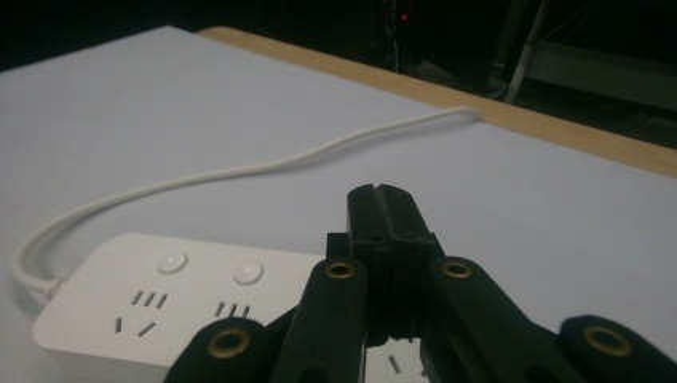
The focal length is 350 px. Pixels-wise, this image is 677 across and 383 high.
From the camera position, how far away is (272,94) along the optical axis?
406 millimetres

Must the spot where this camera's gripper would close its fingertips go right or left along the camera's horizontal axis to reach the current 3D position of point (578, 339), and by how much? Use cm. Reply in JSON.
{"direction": "right", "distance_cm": 2.9}

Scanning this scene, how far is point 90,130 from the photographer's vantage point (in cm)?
34.1

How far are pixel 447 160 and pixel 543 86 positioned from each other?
1.61 meters

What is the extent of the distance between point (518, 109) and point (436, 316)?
1.347ft

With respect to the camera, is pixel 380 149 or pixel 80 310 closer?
pixel 80 310

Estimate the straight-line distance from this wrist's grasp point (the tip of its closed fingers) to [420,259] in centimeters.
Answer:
3.9

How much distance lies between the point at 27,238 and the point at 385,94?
1.150ft

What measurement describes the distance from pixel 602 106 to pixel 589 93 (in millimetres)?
120

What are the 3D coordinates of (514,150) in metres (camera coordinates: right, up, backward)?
(0.170, 0.039, -0.332)

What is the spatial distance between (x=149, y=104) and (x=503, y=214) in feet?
1.23

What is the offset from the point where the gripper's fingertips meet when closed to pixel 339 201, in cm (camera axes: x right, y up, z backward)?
(-0.8, -0.2, -16.1)

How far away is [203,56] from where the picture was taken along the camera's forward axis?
495 millimetres

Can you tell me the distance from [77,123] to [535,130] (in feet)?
1.57

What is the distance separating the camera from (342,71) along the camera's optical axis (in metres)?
0.48

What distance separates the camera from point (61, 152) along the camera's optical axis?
12.28 inches

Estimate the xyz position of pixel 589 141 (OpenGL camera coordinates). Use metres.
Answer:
(0.262, 0.052, -0.358)

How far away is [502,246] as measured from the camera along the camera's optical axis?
242mm

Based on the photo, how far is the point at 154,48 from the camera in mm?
516

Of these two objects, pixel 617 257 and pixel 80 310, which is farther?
pixel 617 257

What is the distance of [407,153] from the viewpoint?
324mm

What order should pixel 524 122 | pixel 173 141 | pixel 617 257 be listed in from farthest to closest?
pixel 524 122 → pixel 173 141 → pixel 617 257

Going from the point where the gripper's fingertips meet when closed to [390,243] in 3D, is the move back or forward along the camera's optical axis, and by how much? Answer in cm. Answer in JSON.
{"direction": "back", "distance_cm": 3.6}

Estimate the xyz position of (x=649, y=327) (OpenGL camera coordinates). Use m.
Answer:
(0.178, -0.079, -0.198)

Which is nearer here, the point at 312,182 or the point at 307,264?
the point at 307,264

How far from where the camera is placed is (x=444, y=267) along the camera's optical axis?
0.07 meters

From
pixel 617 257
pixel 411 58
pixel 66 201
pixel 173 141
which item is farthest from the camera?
pixel 411 58
